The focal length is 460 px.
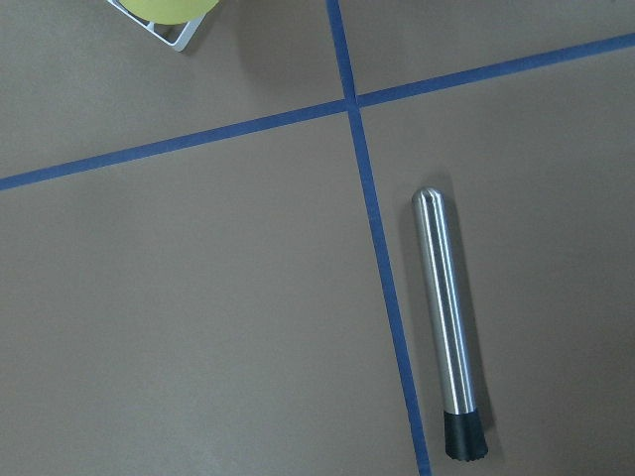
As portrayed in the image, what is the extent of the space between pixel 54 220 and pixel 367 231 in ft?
0.879

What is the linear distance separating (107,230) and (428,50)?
0.300 metres

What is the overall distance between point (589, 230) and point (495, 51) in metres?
0.156

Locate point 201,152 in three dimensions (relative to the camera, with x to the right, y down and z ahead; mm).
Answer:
(-96, -73, 380)

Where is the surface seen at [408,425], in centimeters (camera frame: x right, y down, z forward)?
(7.4, 15.2, 37.8)

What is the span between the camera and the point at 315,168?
1.221 feet

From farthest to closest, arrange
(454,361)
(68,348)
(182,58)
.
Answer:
1. (68,348)
2. (182,58)
3. (454,361)

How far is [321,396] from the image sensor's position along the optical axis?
15.10 inches

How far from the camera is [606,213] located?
353 mm

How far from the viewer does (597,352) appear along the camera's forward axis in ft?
1.182

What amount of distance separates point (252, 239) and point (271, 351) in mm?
95

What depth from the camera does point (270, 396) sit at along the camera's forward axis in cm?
38.8

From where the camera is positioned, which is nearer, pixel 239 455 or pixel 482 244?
pixel 482 244

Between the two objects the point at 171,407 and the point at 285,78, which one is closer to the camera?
the point at 285,78

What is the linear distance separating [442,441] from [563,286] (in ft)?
0.518

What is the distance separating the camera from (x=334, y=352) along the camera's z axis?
0.380m

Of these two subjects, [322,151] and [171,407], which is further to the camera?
[171,407]

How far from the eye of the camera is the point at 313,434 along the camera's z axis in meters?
0.387

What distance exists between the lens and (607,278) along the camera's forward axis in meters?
0.356

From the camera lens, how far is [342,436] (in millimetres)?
384

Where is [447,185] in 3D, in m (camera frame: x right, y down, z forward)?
(0.102, -0.043, 0.363)

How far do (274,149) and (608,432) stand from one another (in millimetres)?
349

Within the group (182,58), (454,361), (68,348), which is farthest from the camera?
(68,348)
